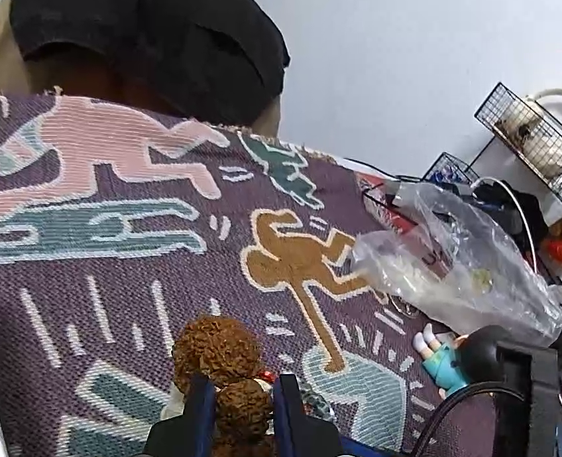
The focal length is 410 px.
For this image, determine the depth of pixel (162, 405). In metres, please.
0.220 m
Between pixel (529, 321) and pixel (19, 392), which is at greater depth?
Pixel (529, 321)
For this image, determine the depth of pixel (335, 102). In metres, please.
1.213 m
how far away is pixel (368, 26) from the camera in this shot
In metres, please.
1.111 m
